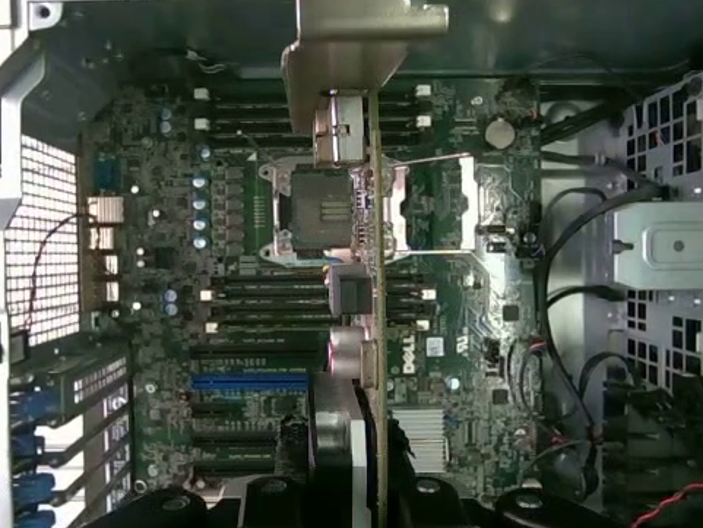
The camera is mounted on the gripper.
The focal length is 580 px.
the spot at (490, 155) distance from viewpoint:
0.401m.
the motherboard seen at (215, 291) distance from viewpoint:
0.383m.
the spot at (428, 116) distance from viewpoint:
0.383m.
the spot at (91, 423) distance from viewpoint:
0.323m.
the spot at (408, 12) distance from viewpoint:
0.102m.
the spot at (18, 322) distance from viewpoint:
0.257m.
